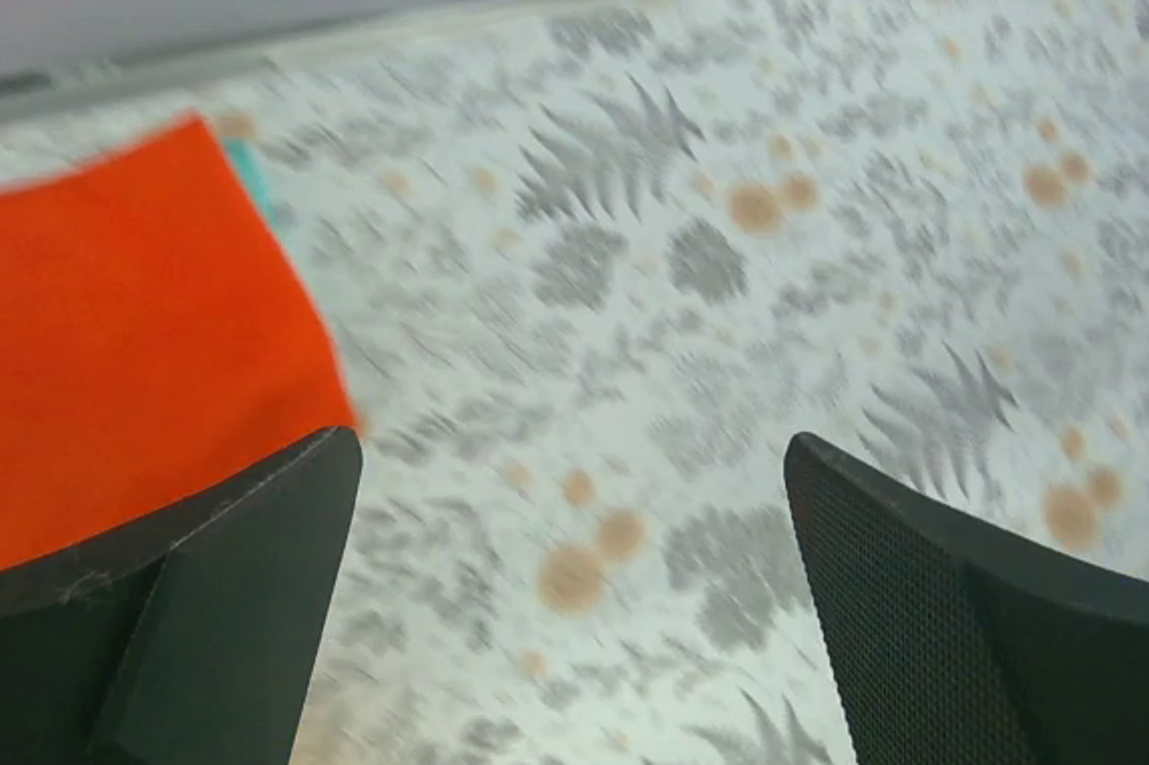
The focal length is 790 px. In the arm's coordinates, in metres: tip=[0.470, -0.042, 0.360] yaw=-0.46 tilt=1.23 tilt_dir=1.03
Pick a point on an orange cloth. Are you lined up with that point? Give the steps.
Orange cloth: pixel (139, 350)
Where the gripper would land if lowered straight down: (445, 569)
Gap right in the image ≈ -0.166 m
Gap up in the image ≈ 0.102 m
Image right, in the arm's axes = (cos(yaw), sin(yaw)) = (cos(-0.46), sin(-0.46)) = (0.896, -0.444)
Image up, in the arm's axes = (-sin(yaw), cos(yaw)) = (0.444, 0.896)
Move = gap right × image right + gap up × image up = -0.166 × (0.896, -0.444) + 0.102 × (0.444, 0.896) = (-0.103, 0.165) m
Goal = tip + move = (0.470, -0.042) + (-0.103, 0.165) = (0.367, 0.123) m
Distance to move = √((-0.103)² + 0.165²) = 0.195 m
Lined up (within 0.02 m)? 0.195 ≥ 0.02, so no
